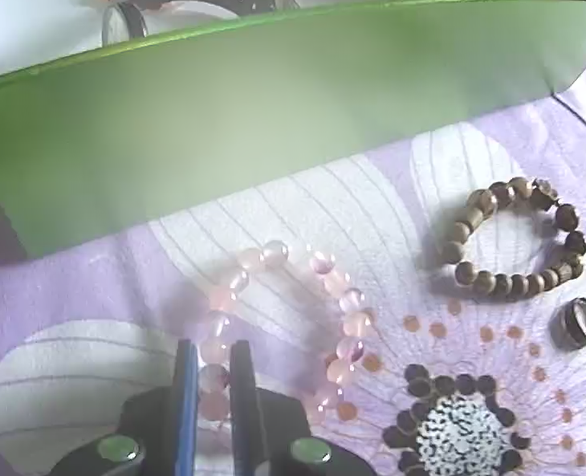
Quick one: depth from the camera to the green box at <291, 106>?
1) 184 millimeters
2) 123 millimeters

2

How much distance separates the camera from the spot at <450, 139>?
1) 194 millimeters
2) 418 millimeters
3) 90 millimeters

1

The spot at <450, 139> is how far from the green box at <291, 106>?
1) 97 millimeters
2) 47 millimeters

1

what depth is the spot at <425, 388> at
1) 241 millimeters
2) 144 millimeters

2

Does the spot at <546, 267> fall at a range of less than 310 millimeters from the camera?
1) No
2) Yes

2

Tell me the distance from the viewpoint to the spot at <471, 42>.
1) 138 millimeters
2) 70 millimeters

1

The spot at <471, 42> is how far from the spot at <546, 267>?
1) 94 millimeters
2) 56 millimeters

1

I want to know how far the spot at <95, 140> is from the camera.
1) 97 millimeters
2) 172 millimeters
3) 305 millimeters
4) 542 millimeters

1

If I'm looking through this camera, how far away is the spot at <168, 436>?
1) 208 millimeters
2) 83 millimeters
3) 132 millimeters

2

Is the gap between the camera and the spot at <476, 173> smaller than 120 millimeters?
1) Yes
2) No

2

